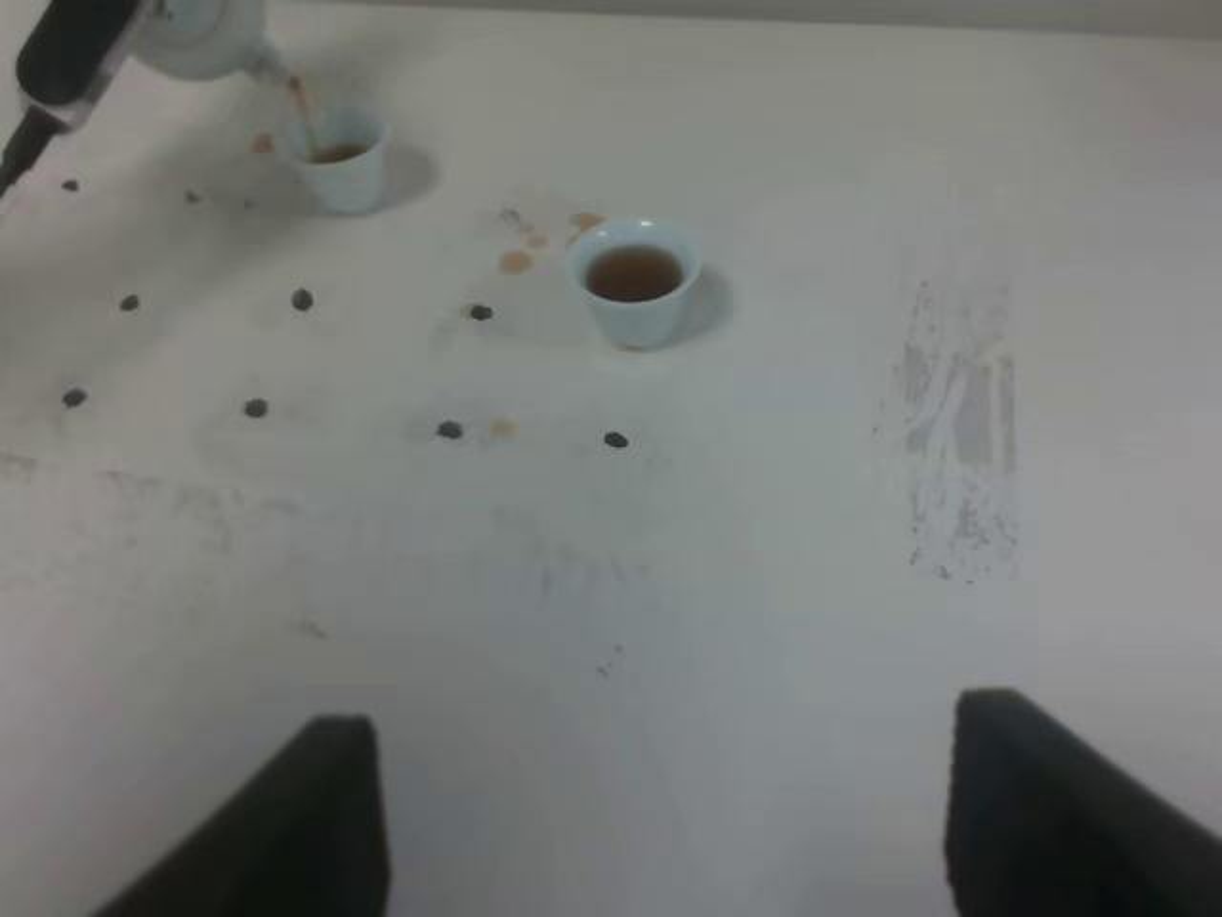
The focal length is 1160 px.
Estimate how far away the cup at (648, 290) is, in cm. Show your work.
True size ≈ 5.7 cm
Endpoints: (606, 221), (673, 330)
Size in pixels = sqrt((673 - 606)^2 + (330 - 221)^2) = 128 px
Depth = focal length * true size / size in pixels = 1160 * 5.7 / 128 = 51.7 cm
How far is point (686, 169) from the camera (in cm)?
61.8
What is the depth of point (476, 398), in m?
0.514
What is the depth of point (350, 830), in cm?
10.6
